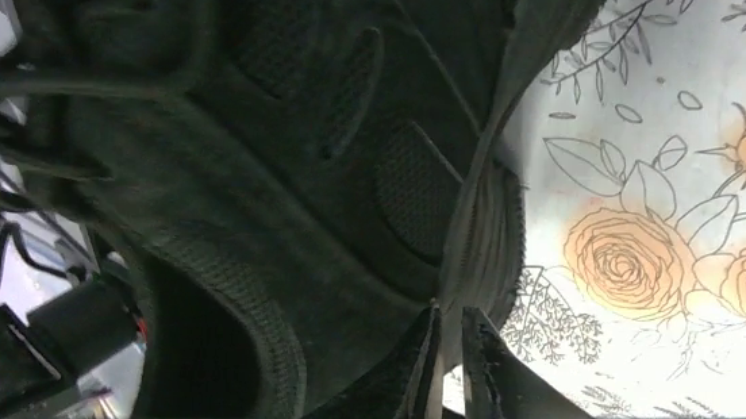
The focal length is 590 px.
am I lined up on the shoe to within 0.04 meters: No.
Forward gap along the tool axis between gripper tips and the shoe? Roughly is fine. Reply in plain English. The shoe is 0.01 meters ahead.
